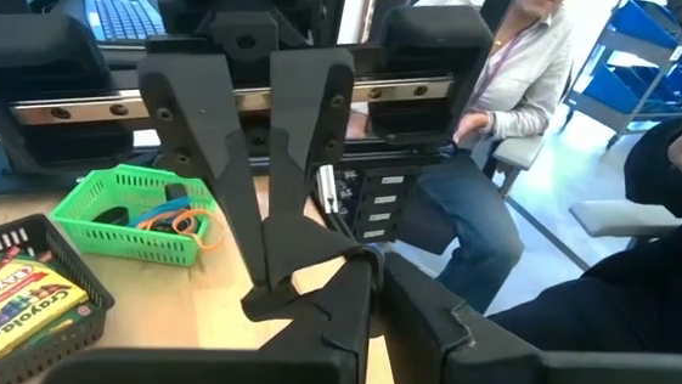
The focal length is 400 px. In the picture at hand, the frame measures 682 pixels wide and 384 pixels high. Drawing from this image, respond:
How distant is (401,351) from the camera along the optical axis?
81mm

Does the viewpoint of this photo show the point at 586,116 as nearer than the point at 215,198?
No

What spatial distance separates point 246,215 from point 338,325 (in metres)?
0.063

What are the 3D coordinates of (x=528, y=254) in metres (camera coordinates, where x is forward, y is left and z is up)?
(1.943, -0.926, -0.311)

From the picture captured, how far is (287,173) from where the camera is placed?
12.7 cm

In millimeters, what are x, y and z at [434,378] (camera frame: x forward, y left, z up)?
(63, -15, -30)

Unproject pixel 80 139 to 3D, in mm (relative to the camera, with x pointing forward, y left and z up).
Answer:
(163, 109, 22)

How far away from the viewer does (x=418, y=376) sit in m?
0.071

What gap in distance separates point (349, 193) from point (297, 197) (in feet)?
1.975

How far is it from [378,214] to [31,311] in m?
0.558

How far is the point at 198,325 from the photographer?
0.387 meters

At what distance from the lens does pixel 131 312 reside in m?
0.383

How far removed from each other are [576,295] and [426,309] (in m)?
0.932

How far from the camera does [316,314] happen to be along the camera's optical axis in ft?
0.227

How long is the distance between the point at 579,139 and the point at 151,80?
397.1 centimetres

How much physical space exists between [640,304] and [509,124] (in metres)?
0.430

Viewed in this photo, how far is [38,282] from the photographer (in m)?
0.339

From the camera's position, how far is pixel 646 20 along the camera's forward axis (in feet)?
9.724

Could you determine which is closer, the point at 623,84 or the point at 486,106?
the point at 486,106

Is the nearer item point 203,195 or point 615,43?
point 203,195

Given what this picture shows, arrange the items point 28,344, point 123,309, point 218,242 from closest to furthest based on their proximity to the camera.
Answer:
point 28,344 → point 123,309 → point 218,242

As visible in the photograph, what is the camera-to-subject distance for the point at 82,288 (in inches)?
14.14

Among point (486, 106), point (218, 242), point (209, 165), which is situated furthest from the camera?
point (486, 106)
